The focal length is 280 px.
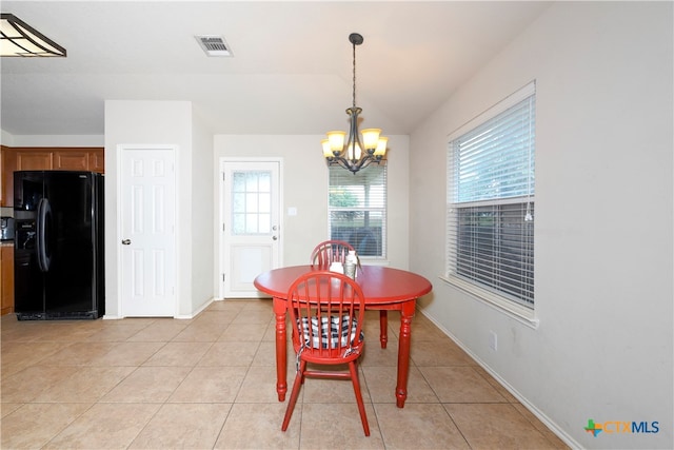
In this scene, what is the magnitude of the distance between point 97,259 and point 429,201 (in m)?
3.99

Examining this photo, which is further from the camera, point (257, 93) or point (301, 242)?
point (301, 242)

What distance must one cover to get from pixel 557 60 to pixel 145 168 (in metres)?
3.89

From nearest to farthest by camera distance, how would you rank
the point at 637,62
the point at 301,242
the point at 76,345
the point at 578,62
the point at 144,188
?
the point at 637,62 → the point at 578,62 → the point at 76,345 → the point at 144,188 → the point at 301,242

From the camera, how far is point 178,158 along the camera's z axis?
3277mm

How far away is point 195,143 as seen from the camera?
11.2 feet

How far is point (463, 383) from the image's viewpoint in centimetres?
201

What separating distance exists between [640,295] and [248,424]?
79.3 inches

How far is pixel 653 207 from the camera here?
110cm

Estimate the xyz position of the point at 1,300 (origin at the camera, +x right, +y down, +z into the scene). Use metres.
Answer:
(-4.11, 0.93, 3.40)

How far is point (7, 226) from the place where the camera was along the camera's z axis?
376 cm

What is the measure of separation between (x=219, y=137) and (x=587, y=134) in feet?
13.5

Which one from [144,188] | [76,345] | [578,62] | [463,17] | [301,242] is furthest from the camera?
[301,242]

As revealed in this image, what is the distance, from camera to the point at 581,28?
4.63 ft

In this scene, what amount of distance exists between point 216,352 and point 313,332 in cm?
132

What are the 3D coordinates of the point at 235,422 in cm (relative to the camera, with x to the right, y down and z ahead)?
(-59, 115, 162)

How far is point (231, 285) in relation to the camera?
414 centimetres

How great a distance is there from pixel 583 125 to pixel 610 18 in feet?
1.52

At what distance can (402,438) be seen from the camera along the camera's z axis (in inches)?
59.1

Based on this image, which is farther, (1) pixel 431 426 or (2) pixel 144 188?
(2) pixel 144 188

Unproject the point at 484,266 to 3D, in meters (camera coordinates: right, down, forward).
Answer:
(1.23, 0.34, 2.30)

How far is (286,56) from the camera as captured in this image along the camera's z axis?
7.95 ft

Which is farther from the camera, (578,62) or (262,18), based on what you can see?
(262,18)
